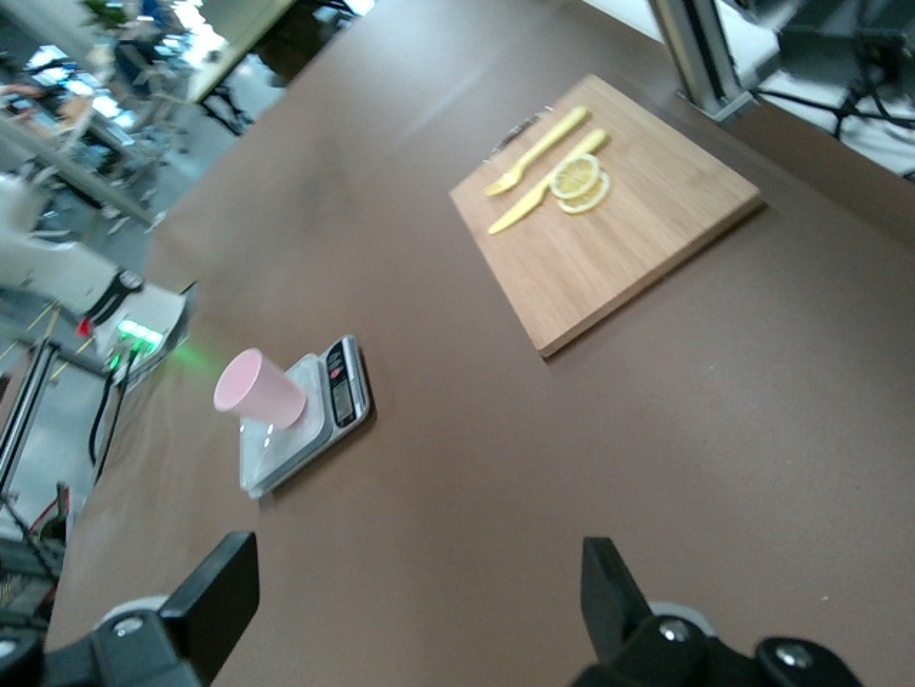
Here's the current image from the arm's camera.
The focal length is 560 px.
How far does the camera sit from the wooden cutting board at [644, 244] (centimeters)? 51.8 centimeters
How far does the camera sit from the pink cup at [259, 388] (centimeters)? 61.4 centimeters
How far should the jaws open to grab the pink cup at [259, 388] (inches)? 2.6 inches
